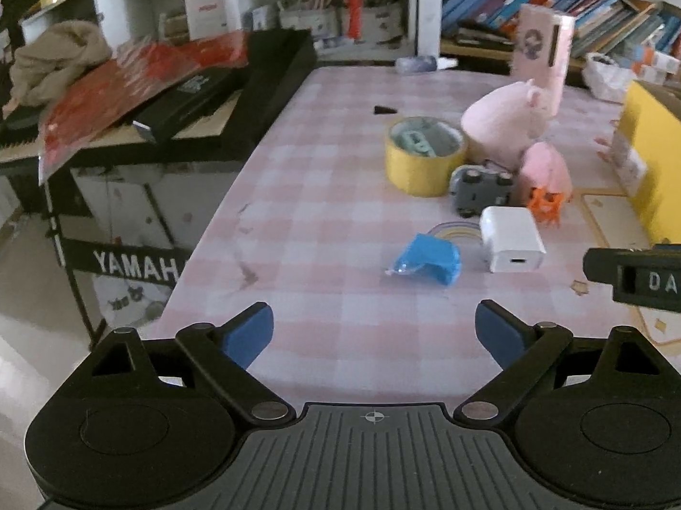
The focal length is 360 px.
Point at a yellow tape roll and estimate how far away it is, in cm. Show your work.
Position in the image: (421, 173)
Edge pixels: (385, 157), (465, 157)
Size in pixels = 465 − 385 = 80 px
Actual size ≈ 7.7 cm
Depth = focal length × actual size ÷ size in pixels = 360 × 7.7 ÷ 80 = 34.6 cm
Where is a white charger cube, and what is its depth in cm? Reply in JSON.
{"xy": [514, 247], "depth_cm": 26.1}
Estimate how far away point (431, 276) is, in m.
0.27
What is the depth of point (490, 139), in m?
0.34
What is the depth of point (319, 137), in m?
0.44
